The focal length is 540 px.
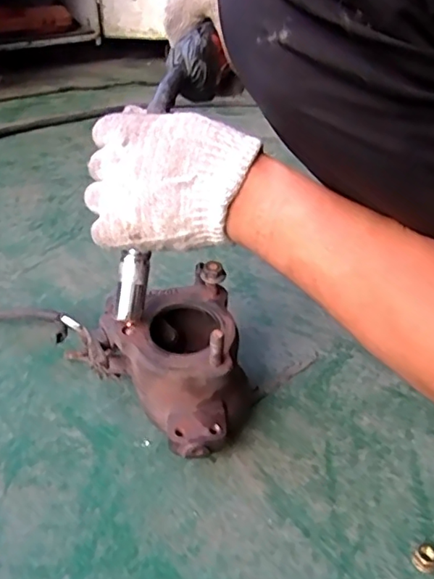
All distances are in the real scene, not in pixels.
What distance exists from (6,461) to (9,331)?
0.17 metres

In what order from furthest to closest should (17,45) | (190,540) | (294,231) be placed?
(17,45)
(190,540)
(294,231)

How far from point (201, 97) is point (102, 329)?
0.699 ft

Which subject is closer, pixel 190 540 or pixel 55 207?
pixel 190 540

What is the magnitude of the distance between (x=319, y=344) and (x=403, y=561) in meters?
0.23

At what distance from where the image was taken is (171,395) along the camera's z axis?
40.5 centimetres

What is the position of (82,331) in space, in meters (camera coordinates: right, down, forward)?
(-0.125, 0.039, 0.503)

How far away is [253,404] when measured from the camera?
0.48m

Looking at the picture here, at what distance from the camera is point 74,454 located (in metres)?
0.43

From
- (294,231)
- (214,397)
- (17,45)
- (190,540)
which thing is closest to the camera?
(294,231)

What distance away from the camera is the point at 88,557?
14.31 inches

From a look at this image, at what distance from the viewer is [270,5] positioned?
224 mm

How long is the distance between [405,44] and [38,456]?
1.269 feet

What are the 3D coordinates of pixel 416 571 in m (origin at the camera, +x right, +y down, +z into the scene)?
(0.130, 0.183, 0.355)

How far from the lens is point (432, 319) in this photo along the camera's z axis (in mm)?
276

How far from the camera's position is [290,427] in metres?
0.46

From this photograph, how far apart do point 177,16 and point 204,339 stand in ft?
0.92

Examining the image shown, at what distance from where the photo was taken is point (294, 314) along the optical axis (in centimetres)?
60.8

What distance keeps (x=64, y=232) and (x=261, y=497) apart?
504mm

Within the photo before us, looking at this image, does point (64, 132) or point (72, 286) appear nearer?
point (72, 286)

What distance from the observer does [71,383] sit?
0.50 metres

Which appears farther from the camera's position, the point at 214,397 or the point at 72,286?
the point at 72,286

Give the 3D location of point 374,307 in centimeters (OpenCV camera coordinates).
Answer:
(8.9, 1.0, 30.1)
